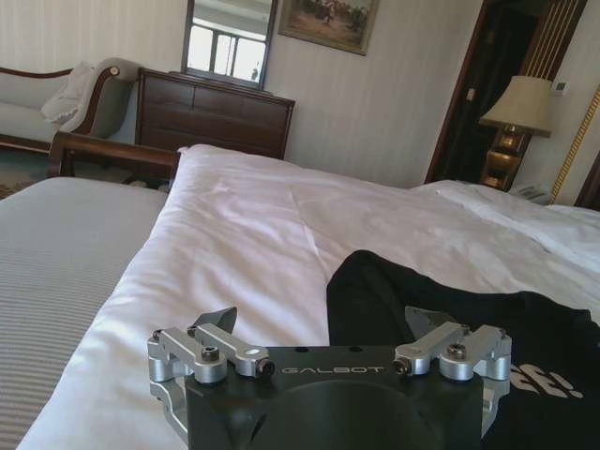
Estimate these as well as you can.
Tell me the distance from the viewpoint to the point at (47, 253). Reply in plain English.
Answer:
In camera coordinates, the point at (47, 253) has a depth of 828 mm.
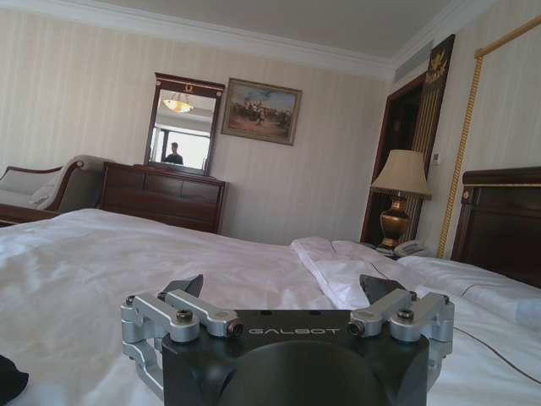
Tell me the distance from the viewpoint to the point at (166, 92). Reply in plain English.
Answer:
In camera coordinates, the point at (166, 92) has a depth of 3542 mm.
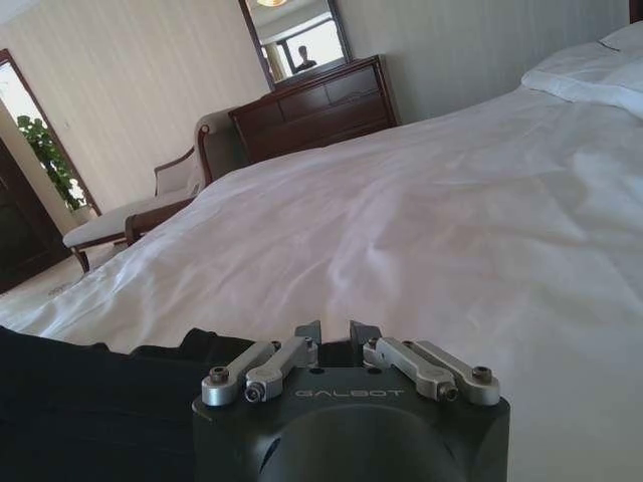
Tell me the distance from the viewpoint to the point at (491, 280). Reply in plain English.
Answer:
In camera coordinates, the point at (491, 280) has a depth of 341 mm.
